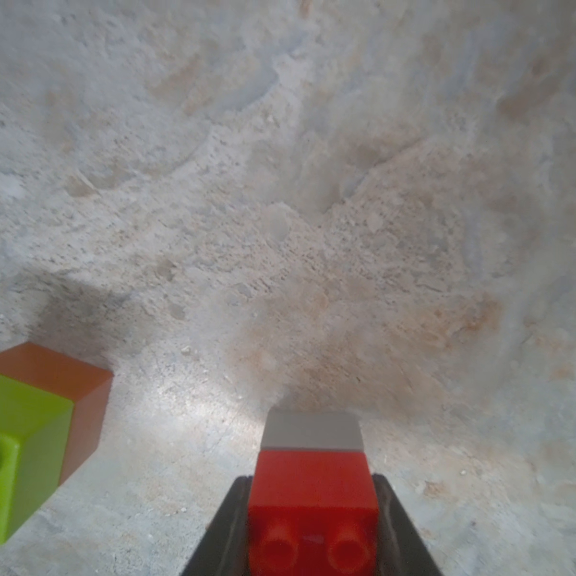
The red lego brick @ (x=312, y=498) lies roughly 2.2 cm from the fingertips.
